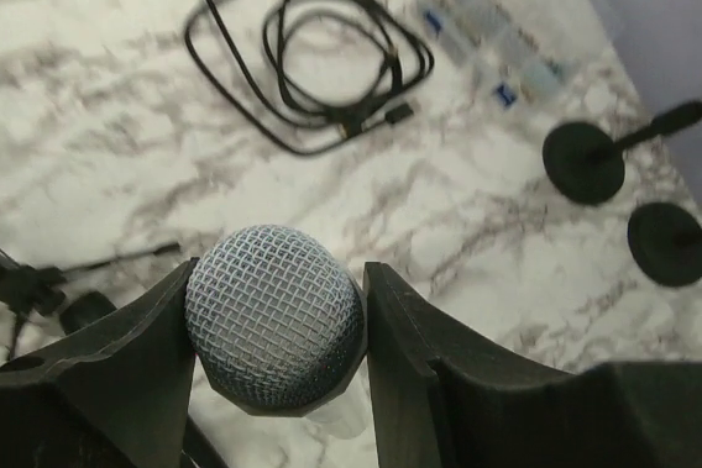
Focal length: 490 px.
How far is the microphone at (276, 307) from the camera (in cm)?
12.7
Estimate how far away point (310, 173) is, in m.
0.499
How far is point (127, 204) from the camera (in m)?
0.445
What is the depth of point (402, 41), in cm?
57.2
